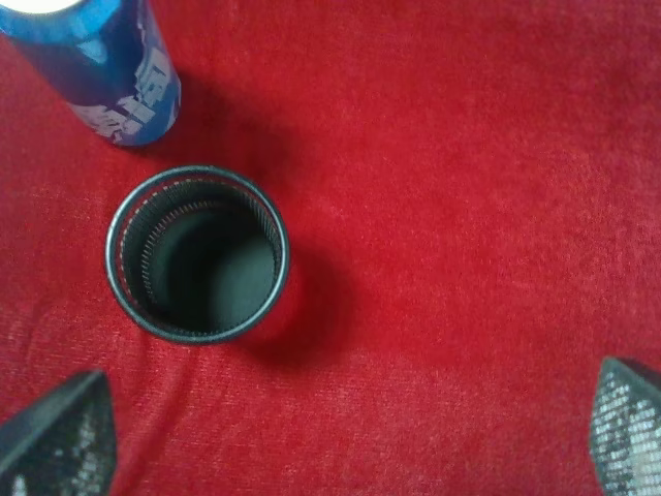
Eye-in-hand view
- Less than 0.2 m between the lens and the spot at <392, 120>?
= No.
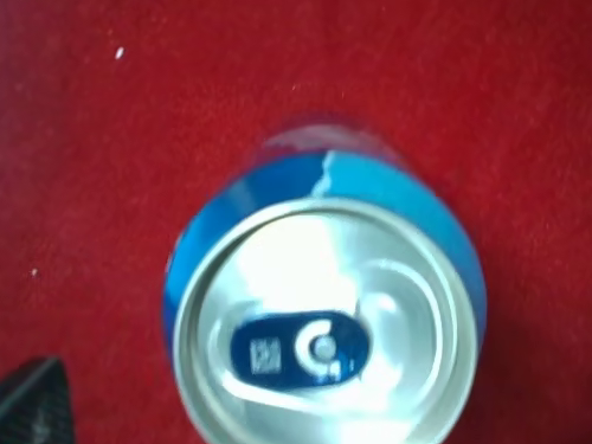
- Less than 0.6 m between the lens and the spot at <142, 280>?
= Yes.
